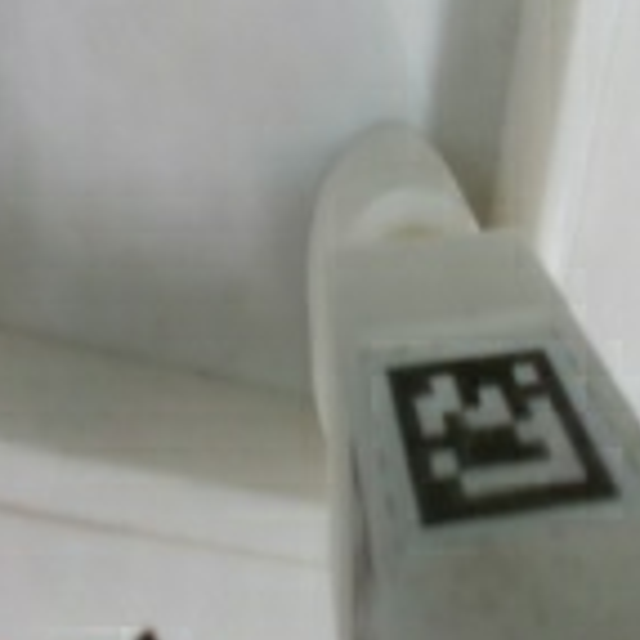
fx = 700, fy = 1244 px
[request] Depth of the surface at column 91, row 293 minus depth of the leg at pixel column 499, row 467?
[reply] Along the optical axis, the surface at column 91, row 293 is offset behind the leg at pixel column 499, row 467 by 7.0 cm.
